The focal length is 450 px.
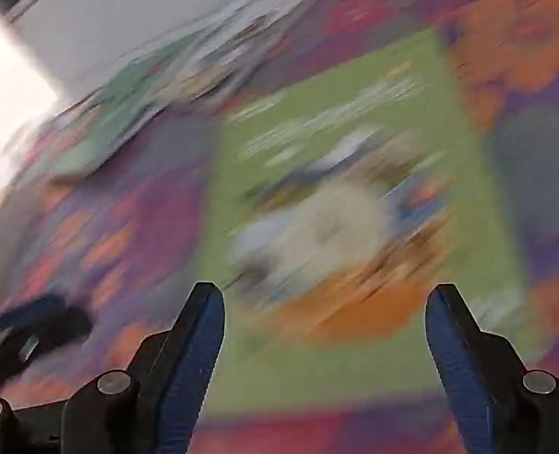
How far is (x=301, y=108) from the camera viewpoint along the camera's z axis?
289 millimetres

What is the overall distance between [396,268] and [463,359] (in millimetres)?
109

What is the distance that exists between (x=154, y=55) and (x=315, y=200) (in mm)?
362

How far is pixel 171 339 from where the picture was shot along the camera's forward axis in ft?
0.308

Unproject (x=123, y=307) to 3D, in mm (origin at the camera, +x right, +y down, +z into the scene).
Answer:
(-99, 52, 271)

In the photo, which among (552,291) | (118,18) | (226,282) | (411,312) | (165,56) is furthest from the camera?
(118,18)

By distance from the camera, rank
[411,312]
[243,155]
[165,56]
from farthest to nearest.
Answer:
[165,56] → [243,155] → [411,312]

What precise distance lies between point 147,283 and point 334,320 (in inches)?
5.18

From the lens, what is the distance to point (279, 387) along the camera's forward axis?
0.188 m

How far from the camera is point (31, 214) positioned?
1.401ft

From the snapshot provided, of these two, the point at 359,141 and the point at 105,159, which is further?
the point at 105,159

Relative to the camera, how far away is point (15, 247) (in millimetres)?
407

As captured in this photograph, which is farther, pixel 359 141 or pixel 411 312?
pixel 359 141

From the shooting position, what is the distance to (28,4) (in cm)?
56.6

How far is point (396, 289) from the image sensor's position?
18.5cm

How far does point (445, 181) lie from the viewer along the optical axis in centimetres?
20.0

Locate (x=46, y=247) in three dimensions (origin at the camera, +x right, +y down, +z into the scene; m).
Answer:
(-0.211, 0.023, 0.369)

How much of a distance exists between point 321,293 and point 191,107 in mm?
234

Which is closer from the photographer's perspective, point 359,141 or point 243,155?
point 359,141

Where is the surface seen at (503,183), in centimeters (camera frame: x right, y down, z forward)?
(9.9, -1.8, 18.1)

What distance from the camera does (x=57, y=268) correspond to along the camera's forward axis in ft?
1.115

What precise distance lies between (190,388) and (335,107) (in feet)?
0.717
